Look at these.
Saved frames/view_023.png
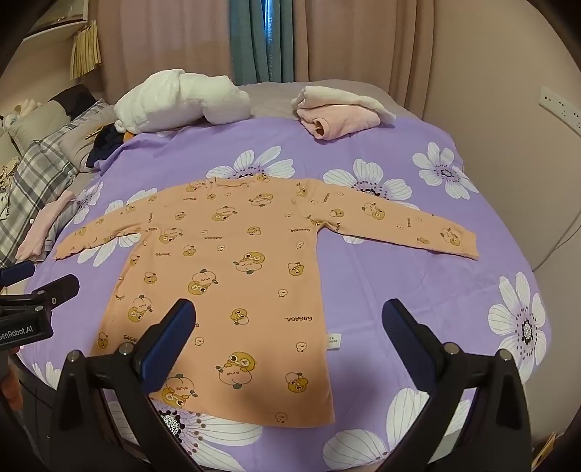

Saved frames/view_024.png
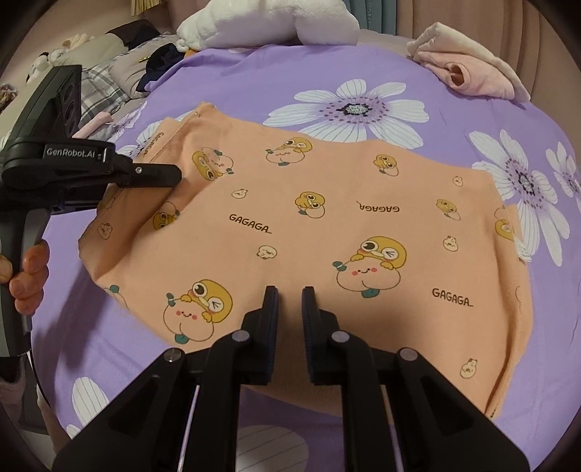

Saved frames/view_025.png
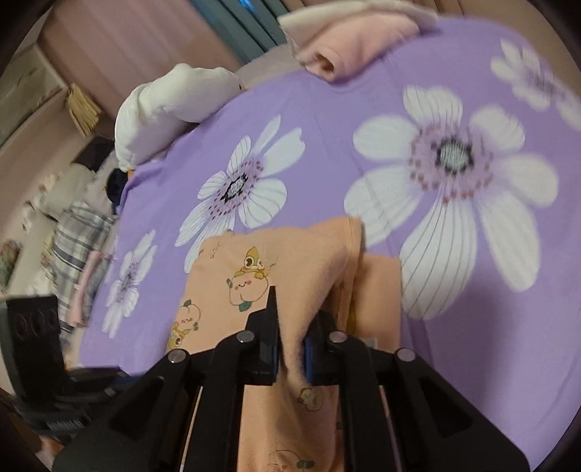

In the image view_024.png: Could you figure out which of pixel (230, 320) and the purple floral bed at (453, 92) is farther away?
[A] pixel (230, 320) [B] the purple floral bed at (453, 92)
B
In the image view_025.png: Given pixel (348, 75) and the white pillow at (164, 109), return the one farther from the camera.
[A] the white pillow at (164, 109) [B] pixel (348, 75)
A
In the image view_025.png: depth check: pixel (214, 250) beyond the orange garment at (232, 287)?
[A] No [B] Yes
B
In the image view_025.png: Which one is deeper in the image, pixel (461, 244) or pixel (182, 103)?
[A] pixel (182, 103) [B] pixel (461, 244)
A
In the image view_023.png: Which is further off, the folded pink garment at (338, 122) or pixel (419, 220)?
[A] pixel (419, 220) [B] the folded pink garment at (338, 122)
B
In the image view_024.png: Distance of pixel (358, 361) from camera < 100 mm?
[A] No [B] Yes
B
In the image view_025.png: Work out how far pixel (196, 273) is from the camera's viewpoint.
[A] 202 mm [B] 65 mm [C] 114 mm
A
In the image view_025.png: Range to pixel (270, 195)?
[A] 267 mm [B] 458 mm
A
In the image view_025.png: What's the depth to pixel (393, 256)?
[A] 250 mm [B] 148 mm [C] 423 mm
B
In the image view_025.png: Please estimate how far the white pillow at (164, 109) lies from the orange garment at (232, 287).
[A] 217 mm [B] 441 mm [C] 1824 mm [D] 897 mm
B
